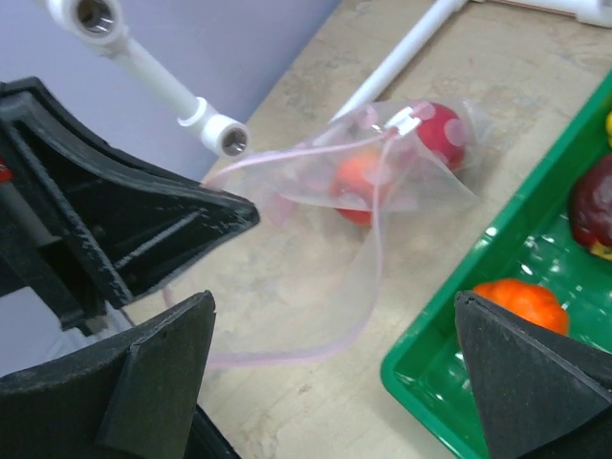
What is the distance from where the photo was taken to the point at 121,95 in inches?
21.68

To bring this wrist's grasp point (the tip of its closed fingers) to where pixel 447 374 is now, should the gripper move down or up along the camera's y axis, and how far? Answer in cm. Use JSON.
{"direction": "down", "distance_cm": 9.8}

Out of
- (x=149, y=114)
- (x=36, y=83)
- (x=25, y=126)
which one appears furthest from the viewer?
(x=149, y=114)

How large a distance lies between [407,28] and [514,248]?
1.222 ft

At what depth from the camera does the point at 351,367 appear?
39.9 cm

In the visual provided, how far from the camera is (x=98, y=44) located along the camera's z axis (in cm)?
30.1

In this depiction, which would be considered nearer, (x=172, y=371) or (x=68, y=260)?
(x=172, y=371)

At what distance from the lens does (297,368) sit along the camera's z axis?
1.399 feet

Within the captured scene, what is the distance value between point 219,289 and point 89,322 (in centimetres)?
34.0

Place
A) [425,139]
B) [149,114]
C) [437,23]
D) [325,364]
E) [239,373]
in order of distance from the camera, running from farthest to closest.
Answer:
[149,114], [437,23], [239,373], [325,364], [425,139]

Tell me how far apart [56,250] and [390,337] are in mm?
295

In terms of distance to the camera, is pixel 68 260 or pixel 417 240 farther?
pixel 417 240

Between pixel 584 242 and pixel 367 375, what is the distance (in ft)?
0.719

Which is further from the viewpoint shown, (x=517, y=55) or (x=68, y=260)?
(x=517, y=55)

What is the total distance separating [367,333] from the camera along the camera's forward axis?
15.99 inches

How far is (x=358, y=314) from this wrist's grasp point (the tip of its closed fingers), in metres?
0.283

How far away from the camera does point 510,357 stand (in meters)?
0.099

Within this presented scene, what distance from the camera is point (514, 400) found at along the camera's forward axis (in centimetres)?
9.6

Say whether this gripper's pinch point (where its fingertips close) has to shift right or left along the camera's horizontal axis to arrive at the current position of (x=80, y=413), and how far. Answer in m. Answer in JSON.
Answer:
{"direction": "left", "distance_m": 0.050}

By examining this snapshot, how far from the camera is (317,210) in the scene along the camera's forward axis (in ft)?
1.661

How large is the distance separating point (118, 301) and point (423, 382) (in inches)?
10.33

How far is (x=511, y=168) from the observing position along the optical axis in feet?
1.330

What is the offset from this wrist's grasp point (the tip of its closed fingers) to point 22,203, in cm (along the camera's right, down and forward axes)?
(-11.8, -3.8, 1.8)

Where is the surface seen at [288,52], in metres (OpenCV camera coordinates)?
(-0.027, -0.286, 0.676)

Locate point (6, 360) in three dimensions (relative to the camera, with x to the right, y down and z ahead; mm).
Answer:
(-414, 182, 605)

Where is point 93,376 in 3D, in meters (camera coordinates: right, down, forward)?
(-0.039, 0.027, 0.080)

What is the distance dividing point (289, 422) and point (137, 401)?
34.8 centimetres
